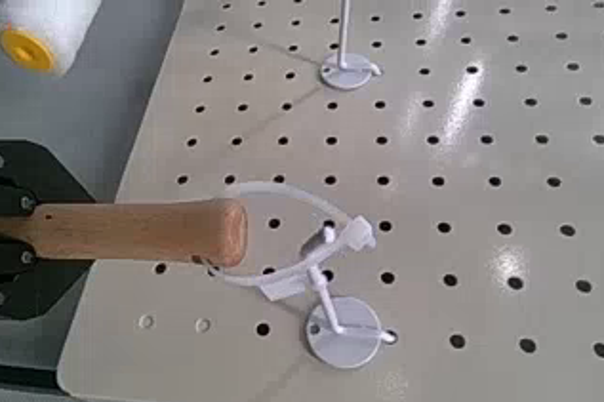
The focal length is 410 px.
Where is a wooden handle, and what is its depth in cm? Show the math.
Position in the image: (191, 231)
Edges: (100, 204), (100, 258)
Size in pixels = 258 − 204 = 54 px
True size ≈ 1.4 cm
Distance = focal length × true size / size in pixels = 410 × 1.4 / 54 = 10.6 cm
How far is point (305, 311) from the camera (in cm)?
19.6
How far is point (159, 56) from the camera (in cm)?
36.5
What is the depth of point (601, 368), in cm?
16.9
